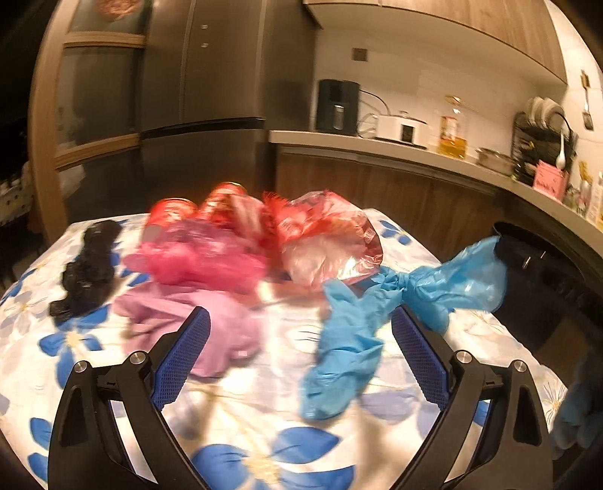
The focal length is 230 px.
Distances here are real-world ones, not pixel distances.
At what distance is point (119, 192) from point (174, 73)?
0.71m

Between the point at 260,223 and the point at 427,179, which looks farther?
the point at 427,179

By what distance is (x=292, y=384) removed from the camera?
0.15m

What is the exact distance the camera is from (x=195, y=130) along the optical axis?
0.80 metres

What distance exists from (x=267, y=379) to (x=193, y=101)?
0.98 m

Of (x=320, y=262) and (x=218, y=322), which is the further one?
(x=320, y=262)

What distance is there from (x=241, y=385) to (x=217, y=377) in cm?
1.9

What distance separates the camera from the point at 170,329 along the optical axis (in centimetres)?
13.9

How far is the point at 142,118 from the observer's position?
0.85 meters

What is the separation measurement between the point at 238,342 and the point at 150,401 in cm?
10.7

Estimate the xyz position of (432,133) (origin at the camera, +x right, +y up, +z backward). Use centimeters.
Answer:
(77.4, 66.0, -107.9)

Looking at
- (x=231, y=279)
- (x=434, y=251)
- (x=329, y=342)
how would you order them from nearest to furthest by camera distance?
1. (x=329, y=342)
2. (x=231, y=279)
3. (x=434, y=251)

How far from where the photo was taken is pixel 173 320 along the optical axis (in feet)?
0.47

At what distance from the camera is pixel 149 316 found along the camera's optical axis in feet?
0.47

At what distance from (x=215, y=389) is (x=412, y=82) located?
5.019ft

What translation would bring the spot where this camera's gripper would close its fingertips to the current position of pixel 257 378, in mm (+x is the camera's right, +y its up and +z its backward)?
(-30, -61, -17)

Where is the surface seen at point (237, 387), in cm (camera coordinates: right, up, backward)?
(-4.4, -9.9, -13.9)

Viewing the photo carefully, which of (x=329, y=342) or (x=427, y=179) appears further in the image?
(x=427, y=179)

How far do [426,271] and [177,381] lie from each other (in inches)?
7.47

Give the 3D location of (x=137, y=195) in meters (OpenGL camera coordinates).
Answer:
(-0.953, 0.300, -1.102)

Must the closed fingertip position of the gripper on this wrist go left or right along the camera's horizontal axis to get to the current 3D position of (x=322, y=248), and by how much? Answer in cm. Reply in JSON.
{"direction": "right", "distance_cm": 2.1}

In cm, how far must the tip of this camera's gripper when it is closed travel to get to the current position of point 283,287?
11.3

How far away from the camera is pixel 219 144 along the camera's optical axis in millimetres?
794

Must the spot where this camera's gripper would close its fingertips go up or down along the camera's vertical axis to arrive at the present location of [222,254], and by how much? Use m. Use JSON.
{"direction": "up", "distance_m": 0.028}

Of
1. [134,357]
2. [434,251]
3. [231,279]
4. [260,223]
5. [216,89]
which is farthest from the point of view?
[434,251]

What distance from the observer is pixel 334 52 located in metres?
1.04

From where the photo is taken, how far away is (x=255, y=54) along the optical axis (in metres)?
0.60
